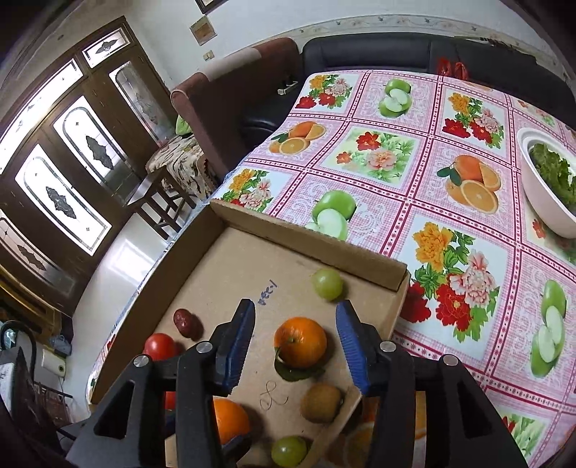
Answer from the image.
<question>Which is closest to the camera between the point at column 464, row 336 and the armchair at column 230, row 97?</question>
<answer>the point at column 464, row 336</answer>
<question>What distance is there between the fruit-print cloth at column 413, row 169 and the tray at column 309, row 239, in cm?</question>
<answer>~15.0 cm</answer>
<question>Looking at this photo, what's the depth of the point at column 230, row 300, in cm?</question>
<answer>~18.8 cm</answer>
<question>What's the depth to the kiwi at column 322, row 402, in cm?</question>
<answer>~10.9 cm</answer>
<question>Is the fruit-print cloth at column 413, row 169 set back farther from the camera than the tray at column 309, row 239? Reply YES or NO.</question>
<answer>YES</answer>
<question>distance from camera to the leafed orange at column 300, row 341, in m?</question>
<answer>~0.125 m</answer>
